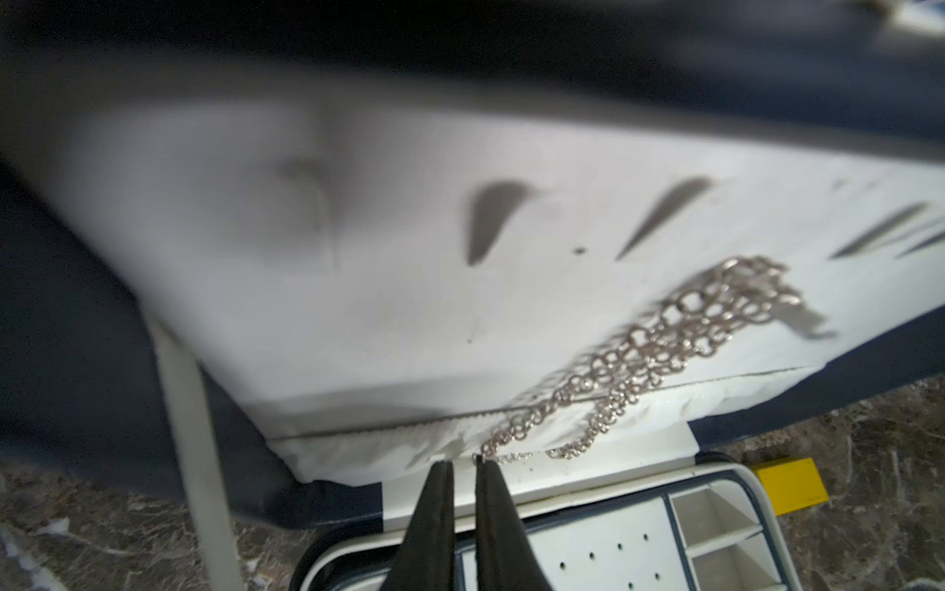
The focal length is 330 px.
Input: Give me the side offset to the small yellow block, measured from the fingertips. Answer in centimeters.
Output: right 24.8
Input: With 20 cm more along my pointing direction, would I still be short of the small yellow block?
Output: no
Input: Which vertical adjustment, up or down in the camera picture, aims the jaws straight at the small yellow block?
Output: down
